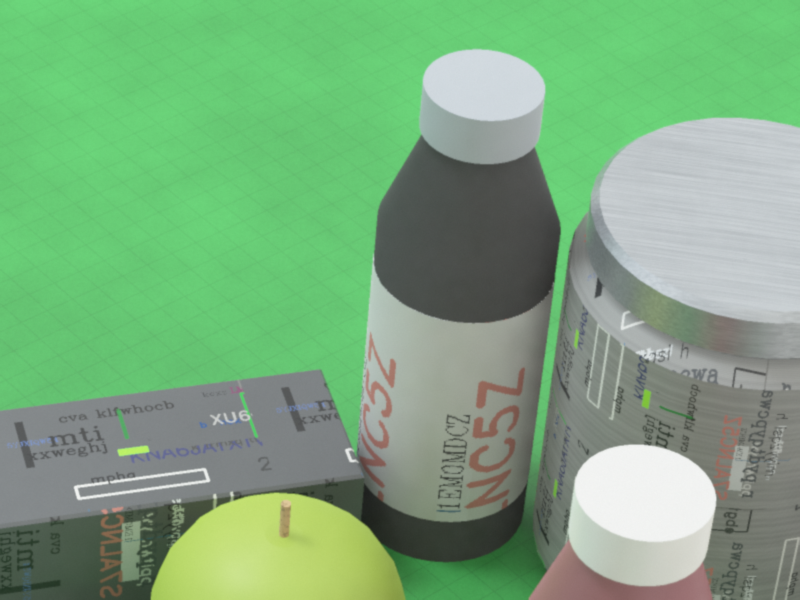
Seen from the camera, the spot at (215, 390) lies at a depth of 820 mm.
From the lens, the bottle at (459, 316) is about 772 mm away.
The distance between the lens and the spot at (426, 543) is 822 mm.
